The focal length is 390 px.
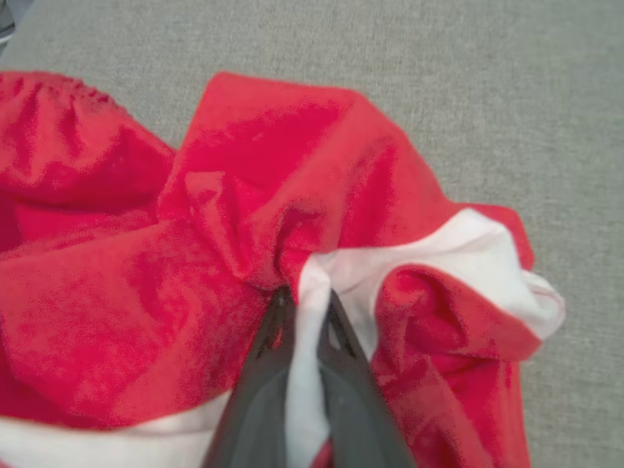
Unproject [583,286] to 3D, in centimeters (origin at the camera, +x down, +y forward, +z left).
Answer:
(1.8, 13.2, -9.4)

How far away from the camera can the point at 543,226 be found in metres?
0.142

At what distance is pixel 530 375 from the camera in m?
0.122

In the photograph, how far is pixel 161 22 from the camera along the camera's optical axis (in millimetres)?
207

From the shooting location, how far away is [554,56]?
0.579 feet

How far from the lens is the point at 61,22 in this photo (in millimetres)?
223

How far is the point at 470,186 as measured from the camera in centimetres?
15.1

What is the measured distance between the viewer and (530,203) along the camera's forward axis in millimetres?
147

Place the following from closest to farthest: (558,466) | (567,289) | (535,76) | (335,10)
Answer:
(558,466), (567,289), (535,76), (335,10)

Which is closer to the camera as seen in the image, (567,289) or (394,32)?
(567,289)

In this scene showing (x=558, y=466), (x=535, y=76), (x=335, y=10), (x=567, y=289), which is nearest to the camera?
(x=558, y=466)

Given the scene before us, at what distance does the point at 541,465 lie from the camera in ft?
0.367

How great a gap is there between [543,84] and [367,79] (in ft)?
0.244

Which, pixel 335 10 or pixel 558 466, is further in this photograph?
pixel 335 10

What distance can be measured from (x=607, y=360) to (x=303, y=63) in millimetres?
167

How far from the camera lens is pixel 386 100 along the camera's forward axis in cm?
17.1

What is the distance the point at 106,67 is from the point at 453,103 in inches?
6.49

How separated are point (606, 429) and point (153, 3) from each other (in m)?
0.272

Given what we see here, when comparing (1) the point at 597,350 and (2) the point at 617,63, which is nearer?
(1) the point at 597,350

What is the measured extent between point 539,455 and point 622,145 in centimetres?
12.3

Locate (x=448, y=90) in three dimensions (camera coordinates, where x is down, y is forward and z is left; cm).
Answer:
(-6.0, 17.1, -5.8)

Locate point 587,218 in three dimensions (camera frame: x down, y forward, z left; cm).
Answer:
(-0.6, 14.3, -10.1)

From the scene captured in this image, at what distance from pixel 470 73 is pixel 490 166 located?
0.048 meters
